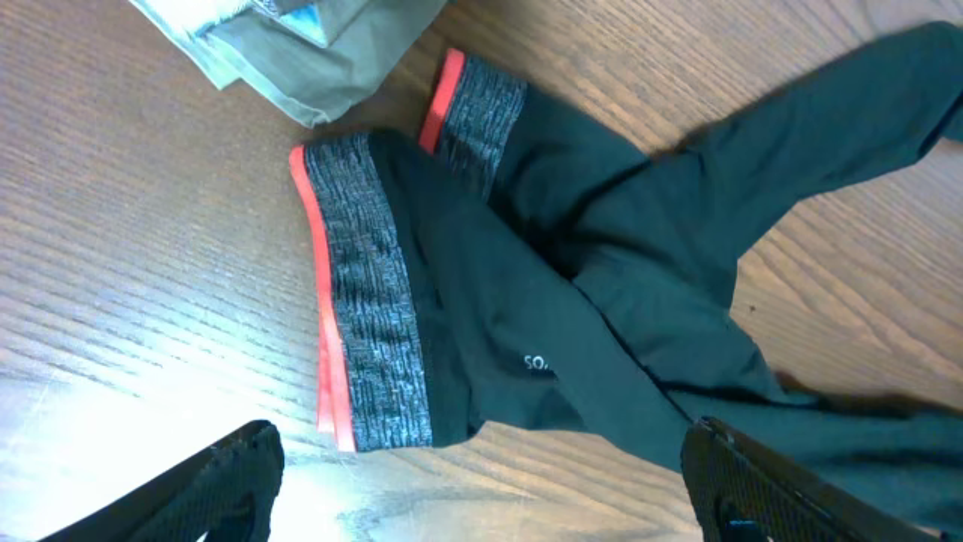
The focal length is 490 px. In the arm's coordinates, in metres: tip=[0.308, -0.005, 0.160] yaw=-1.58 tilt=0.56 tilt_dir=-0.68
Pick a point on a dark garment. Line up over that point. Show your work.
Dark garment: pixel (557, 249)
Spot straight below the gripper: (373, 337)
Gap right in the image ≈ 0.103 m
Gap up in the image ≈ 0.043 m
Image right, in the arm's axes = (cos(yaw), sin(yaw)) = (cos(-1.58), sin(-1.58)) = (-0.009, -1.000)
Image up, in the arm's axes = (-sin(yaw), cos(yaw)) = (1.000, -0.009)
Move = gap right * image right + gap up * image up = 0.103 * (-0.009, -1.000) + 0.043 * (1.000, -0.009) = (0.042, -0.103) m
Target = tip + move = (0.308, -0.005) + (0.042, -0.103) = (0.350, -0.108) m
Length of the move = sqrt(0.042^2 + (-0.103)^2) = 0.111 m
Lined up already (within 0.02 m)? 0.111 >= 0.02, so no
